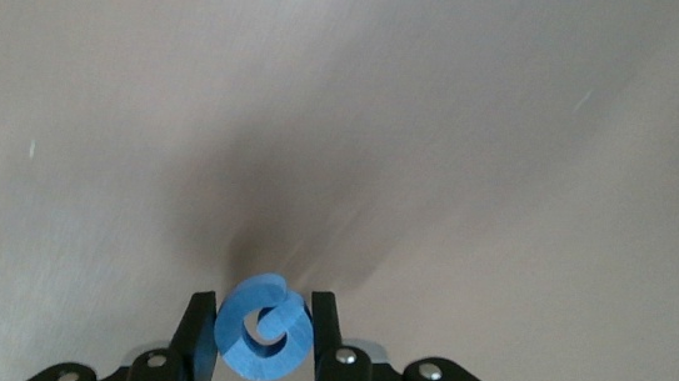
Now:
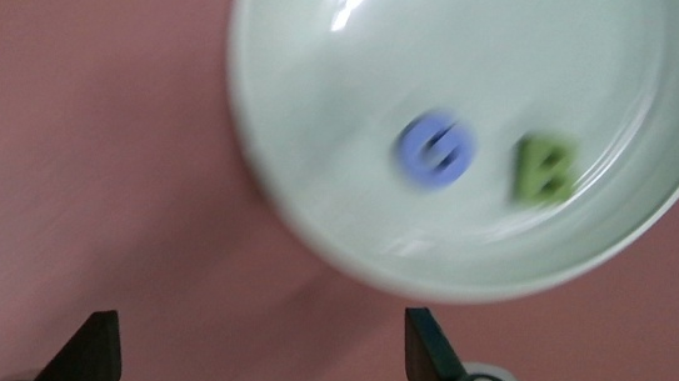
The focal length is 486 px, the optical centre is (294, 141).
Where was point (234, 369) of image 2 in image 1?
[638, 52]
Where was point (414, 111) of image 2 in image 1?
out of view
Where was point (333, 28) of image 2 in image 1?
out of view
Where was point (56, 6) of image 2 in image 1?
out of view
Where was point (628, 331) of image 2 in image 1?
out of view
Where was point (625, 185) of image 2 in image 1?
out of view
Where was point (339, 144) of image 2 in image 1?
out of view
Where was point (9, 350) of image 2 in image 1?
[348, 68]
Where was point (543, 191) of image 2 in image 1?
out of view
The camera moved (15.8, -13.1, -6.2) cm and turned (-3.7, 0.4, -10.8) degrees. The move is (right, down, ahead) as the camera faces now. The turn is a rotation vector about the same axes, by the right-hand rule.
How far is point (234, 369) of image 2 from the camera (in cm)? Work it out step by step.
Same point in image 1: (638, 52)
Lens distortion: small
With the camera's turn undone = (638, 52) rotated by (3.7, -0.4, 10.8) degrees = (650, 86)
Shift in x = 650 - 234 = 416 px
Pixels from centre = 650 - 294 = 356 px
Depth = (focal length * move right - pixels from centre * move ahead) / shift = (486 * 15.8 - 356 * (-6.2)) / 416 = (7678.8 - (-2207.2)) / 416 = 9886 / 416 = 23.8 cm
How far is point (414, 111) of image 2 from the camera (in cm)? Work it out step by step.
Same point in image 1: out of view, so can't triangulate
Depth by eye: about 21.0 cm
